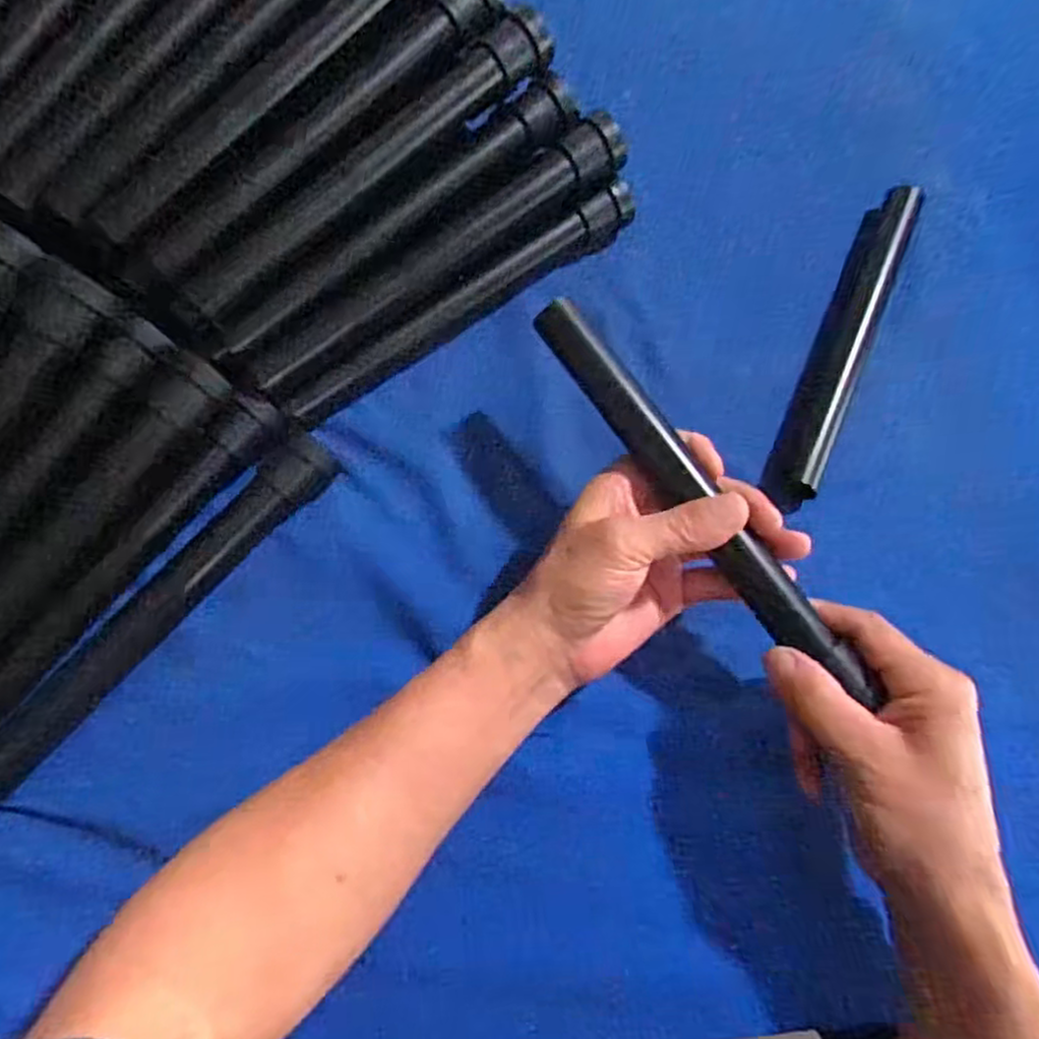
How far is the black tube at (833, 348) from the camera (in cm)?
44.7
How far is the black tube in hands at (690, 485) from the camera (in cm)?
35.9
